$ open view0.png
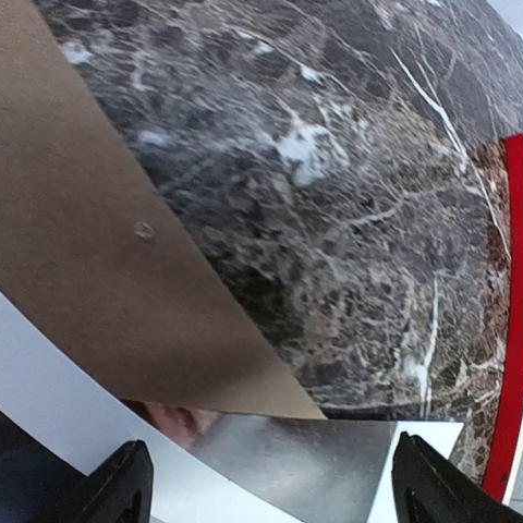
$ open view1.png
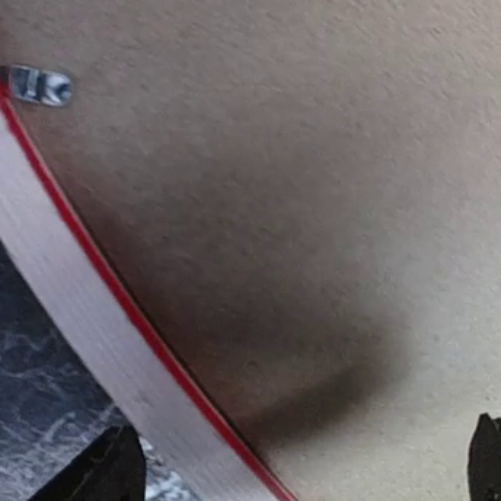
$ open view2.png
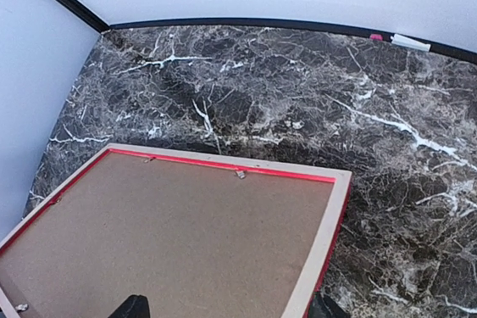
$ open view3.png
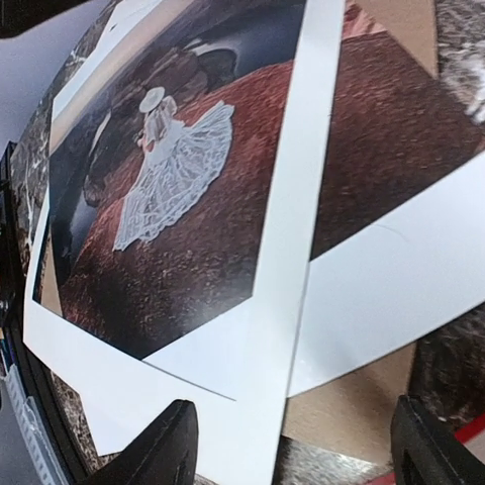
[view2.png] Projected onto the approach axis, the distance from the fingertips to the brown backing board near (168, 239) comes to 167 mm.
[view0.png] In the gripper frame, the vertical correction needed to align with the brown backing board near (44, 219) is 62 mm up.
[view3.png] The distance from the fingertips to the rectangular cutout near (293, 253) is 73 mm.
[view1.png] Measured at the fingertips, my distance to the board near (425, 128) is 77 mm.
